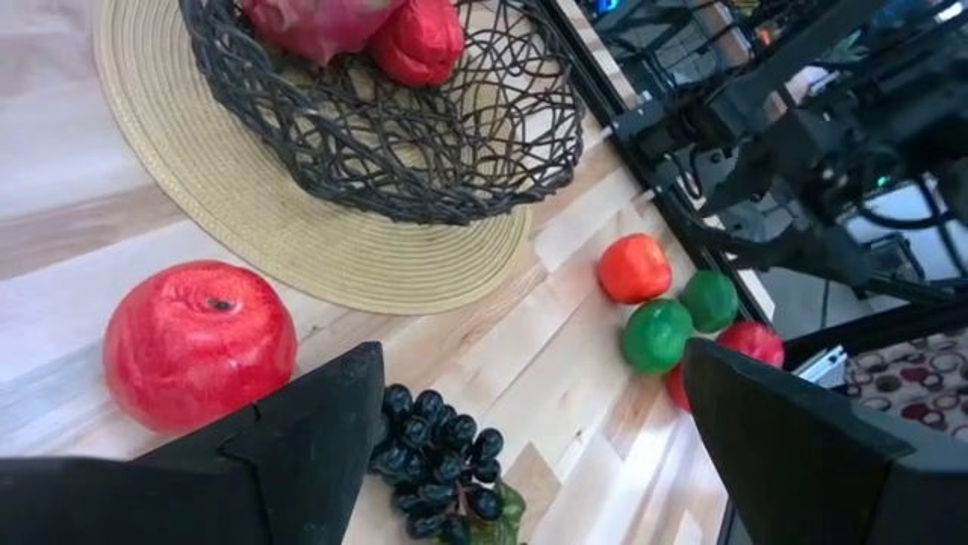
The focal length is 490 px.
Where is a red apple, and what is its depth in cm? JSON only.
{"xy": [200, 338], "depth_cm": 20.6}
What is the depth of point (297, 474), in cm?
6.9
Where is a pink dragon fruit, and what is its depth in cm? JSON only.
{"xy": [318, 29], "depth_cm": 33.2}
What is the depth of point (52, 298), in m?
0.240
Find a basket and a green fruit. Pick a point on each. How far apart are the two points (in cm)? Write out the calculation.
Basket: at (451, 152), depth: about 46.0 cm
Green fruit: at (657, 333), depth: about 48.8 cm
Gap across the image: about 26.7 cm
Depth gap = 48.8 - 46.0 = 2.8 cm
Total distance = sqrt(gap across the image^2 + depth gap^2) = sqrt(26.7^2 + 2.8^2) = 26.8 cm
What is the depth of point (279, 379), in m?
0.237
